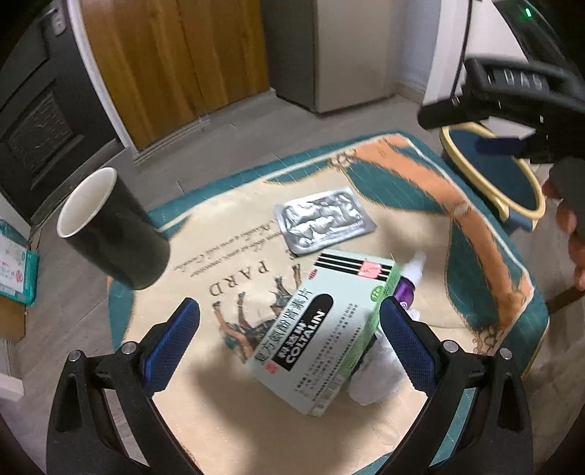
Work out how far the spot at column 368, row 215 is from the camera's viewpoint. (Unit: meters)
0.244 m.
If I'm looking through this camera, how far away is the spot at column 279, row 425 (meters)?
0.138 m.
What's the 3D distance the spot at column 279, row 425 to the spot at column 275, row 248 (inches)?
6.7 in.
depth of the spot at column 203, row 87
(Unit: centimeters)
62.9 cm.
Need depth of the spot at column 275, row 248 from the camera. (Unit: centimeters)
23.0 cm.
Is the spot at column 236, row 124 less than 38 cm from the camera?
No.
